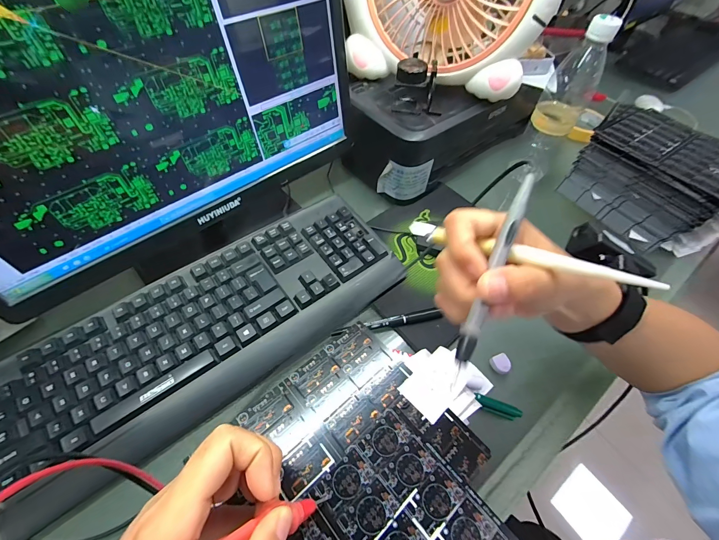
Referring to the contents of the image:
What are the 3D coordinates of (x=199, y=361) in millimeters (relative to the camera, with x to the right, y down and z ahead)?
(-164, 93, 327)

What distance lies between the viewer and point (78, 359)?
313 millimetres

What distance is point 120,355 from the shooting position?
0.32 metres

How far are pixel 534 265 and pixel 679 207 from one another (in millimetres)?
395

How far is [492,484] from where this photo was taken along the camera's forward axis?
311 mm

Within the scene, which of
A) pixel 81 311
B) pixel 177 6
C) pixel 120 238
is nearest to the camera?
pixel 177 6

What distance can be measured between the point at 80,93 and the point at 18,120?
0.154 feet

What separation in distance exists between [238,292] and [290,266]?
0.222 ft

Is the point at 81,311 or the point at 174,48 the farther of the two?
the point at 81,311

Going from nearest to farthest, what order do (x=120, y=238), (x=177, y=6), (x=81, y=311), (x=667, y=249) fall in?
1. (x=177, y=6)
2. (x=120, y=238)
3. (x=81, y=311)
4. (x=667, y=249)

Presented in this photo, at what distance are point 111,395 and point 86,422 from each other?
0.03 m

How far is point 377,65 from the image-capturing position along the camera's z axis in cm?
45.3

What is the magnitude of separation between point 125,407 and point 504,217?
363 mm

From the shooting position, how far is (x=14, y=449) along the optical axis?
0.27 metres

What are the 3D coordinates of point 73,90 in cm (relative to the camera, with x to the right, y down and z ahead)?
(-22.6, -14.2, 25.3)

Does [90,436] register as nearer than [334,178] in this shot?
Yes

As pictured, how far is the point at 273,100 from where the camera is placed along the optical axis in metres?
0.36

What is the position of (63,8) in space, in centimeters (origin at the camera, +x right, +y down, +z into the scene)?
(-21.0, -18.6, 22.7)

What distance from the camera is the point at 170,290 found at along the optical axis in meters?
0.36

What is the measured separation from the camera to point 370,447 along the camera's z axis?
0.23 meters

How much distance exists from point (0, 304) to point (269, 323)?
0.24m

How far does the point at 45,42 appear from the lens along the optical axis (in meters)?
0.23

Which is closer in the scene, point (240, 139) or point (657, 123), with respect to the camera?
point (240, 139)
